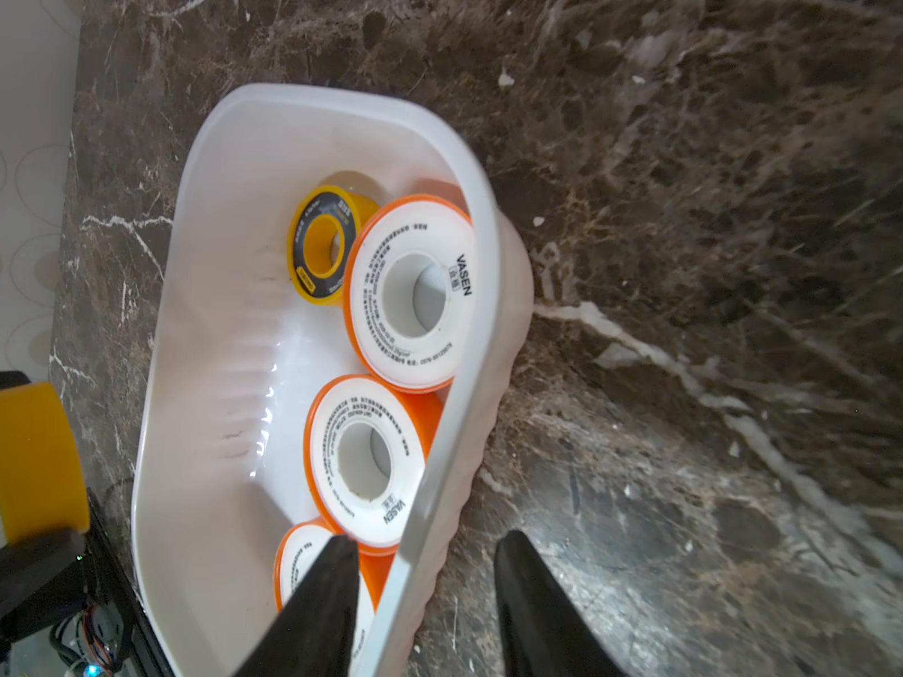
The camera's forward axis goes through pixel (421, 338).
> What move, in centimetres along the camera axes (x right, y down, z forward), would bring the gripper's fingertips exactly to the orange-rimmed roll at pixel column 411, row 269?
(-0.7, -7.7, 6.3)
> Give the vector from the gripper fingertips to the black-ringed yellow spool in centimetres, in the camera frame with x right, y down, z forward.
(-4.3, -10.5, 8.4)
